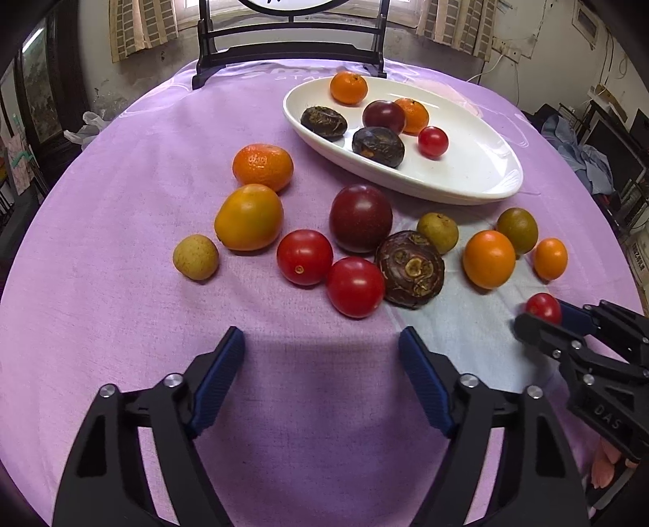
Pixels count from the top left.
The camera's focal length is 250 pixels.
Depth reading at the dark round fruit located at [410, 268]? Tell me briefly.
Close to 12.5 centimeters.

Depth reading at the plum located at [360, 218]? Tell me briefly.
Close to 13.1 centimeters.

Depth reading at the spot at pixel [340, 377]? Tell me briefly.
Close to 11.3 centimeters.

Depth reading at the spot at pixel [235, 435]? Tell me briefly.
Close to 9.3 centimeters.

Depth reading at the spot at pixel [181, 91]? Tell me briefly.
Close to 31.0 centimeters.

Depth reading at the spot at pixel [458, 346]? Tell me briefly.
Close to 12.1 centimeters.

